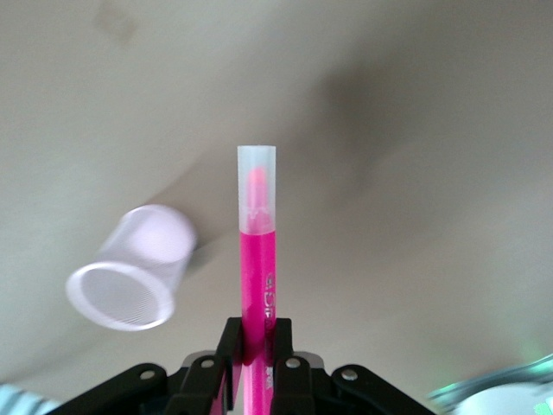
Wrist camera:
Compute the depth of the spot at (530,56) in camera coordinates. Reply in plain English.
Around 0.253 m.
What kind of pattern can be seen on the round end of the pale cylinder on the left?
It has a fine, mesh-like pattern.
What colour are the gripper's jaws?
Black.
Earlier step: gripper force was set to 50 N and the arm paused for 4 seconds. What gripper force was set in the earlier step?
50 N.
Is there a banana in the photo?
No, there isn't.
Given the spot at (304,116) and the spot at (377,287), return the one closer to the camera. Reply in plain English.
Pretty sure it's the spot at (304,116).
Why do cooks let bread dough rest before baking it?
Resting gives the yeast time to make gas, so the dough rises and the bread turns out lighter.
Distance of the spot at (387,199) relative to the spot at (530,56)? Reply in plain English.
0.157 m or so.
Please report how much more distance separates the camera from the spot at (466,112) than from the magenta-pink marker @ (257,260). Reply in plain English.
About 0.145 m.
